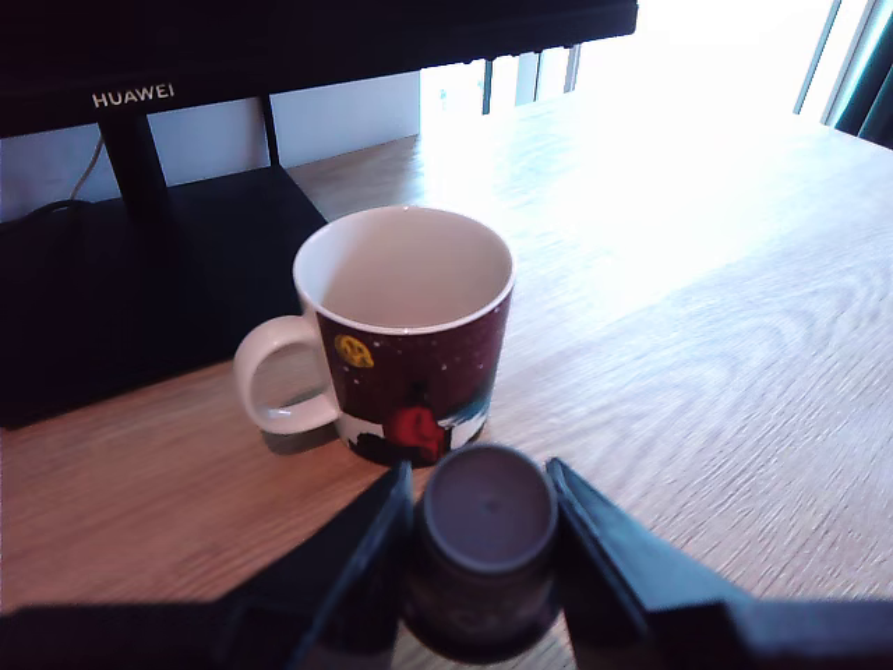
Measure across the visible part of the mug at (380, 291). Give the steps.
True size ≈ 10.0 cm
Opposite edges: (349, 444), (398, 207)
Apparent size = √((398 - 349)² + (444 - 207)²) = 242 px
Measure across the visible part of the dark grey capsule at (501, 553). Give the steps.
True size ≈ 2.5 cm
Opposite edges: (412, 548), (553, 556)
Apparent size = √((553 - 412)² + (556 - 548)²) = 141 px
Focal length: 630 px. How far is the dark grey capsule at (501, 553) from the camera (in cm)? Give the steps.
Depth = focal length × true size / apparent size = 630 × 2.5 / 141 = 11.2 cm
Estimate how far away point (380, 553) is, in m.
0.102
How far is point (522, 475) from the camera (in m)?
0.111
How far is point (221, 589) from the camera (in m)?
0.216
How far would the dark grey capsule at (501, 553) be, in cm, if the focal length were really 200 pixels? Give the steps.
Depth = focal length × true size / apparent size = 200 × 2.5 / 141 = 3.5 cm
